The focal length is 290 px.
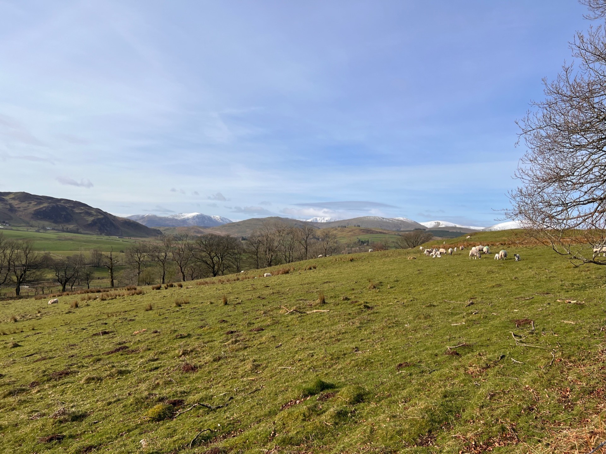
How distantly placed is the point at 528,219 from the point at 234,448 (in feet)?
35.2

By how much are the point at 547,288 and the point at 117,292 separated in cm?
4458

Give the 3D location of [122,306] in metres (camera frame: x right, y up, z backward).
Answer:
(-17.58, -7.80, -28.30)

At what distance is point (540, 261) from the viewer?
27.4 metres

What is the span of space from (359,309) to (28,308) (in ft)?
125

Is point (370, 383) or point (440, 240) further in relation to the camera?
point (440, 240)

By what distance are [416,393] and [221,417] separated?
551 centimetres

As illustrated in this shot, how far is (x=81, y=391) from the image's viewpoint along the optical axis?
11141 mm

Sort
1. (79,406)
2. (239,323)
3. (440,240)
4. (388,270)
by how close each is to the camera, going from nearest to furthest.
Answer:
(79,406) < (239,323) < (388,270) < (440,240)

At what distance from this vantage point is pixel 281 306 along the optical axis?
21.7 meters

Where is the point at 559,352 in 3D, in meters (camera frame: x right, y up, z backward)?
(7.84, -3.83, -8.87)

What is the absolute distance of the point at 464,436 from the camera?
5867 millimetres

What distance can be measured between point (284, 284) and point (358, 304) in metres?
14.2

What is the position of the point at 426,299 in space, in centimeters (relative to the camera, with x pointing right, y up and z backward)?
(850, -496, -1989)

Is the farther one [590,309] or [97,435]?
[590,309]

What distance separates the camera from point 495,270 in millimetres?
26375

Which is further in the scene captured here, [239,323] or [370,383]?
[239,323]

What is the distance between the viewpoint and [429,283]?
81.5ft

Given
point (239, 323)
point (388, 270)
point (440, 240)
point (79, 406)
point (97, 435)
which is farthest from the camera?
point (440, 240)

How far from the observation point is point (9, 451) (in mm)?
7766

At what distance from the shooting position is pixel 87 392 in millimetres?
11062

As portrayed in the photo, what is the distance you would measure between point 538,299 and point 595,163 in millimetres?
9726

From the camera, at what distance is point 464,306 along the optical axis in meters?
16.9
